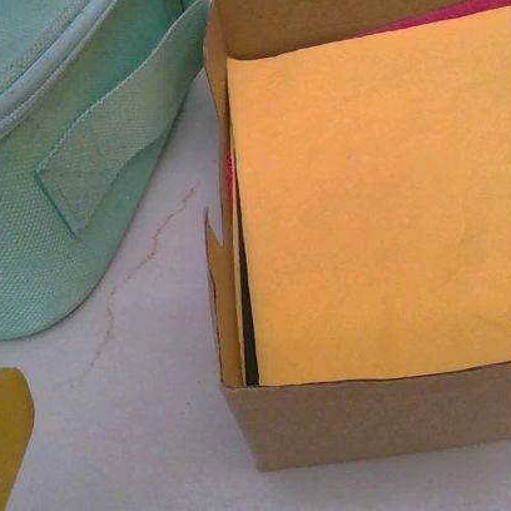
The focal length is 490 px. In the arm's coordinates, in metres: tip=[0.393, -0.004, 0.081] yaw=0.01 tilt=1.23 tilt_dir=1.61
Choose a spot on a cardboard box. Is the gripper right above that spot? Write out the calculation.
Cardboard box: pixel (333, 422)
Spot straight below the gripper: (300, 494)
Gap right in the image ≈ 0.011 m
Gap up in the image ≈ 0.006 m
Image right, in the arm's axes = (cos(yaw), sin(yaw)) = (cos(0.01), sin(0.01)) = (1.000, 0.010)
Image up, in the arm's axes = (-sin(yaw), cos(yaw)) = (-0.010, 1.000)
Move = gap right × image right + gap up × image up = 0.011 × (1.000, 0.010) + 0.006 × (-0.010, 1.000) = (0.011, 0.006) m
Target = tip + move = (0.393, -0.004) + (0.011, 0.006) = (0.404, 0.002) m
Length of the move = √(0.011² + 0.006²) = 0.013 m
Lined up (within 0.02 m)? 0.013 < 0.02, so yes
